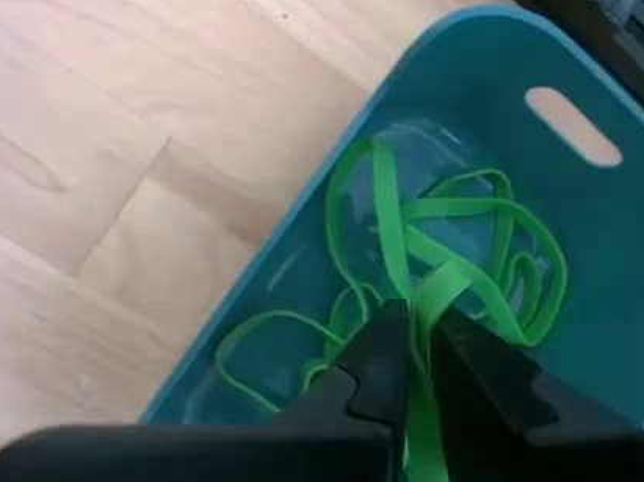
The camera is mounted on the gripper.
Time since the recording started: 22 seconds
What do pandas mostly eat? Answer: Mostly bamboo
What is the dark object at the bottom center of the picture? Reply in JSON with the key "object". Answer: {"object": "gripper"}
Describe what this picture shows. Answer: A dark gripper reaches into a teal plastic bin holding a tangled green strap or ribbon, with a light wooden surface beside it.
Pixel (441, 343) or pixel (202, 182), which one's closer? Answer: Pixel (441, 343).
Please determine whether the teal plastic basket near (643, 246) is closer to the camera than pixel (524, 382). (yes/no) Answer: No.
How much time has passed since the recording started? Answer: 22 seconds have passed since the recording started.
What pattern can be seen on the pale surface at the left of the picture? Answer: It has a wood grain pattern with seams between the planks.
